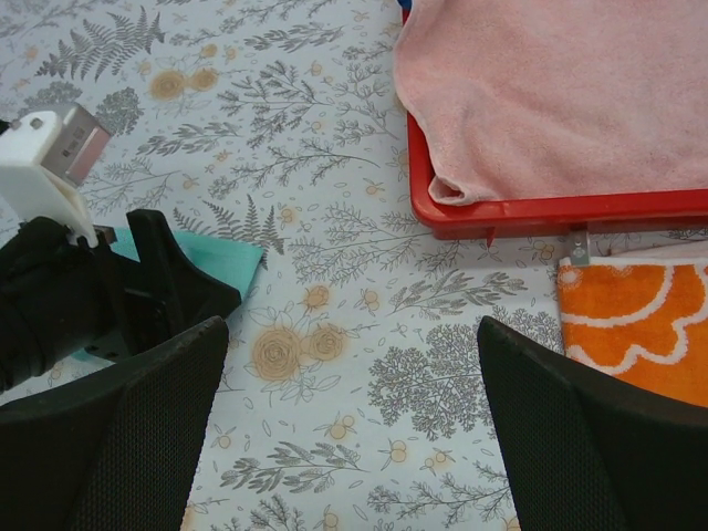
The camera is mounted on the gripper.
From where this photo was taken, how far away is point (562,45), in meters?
Depth: 0.30 meters.
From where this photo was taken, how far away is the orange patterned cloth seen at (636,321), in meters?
Depth: 0.30 meters.
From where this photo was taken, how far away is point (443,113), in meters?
Depth: 0.28 meters.
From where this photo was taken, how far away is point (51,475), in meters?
Depth: 0.06 meters.
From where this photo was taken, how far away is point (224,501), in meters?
Depth: 0.32 meters.
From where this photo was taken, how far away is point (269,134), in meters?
Depth: 0.42 meters.
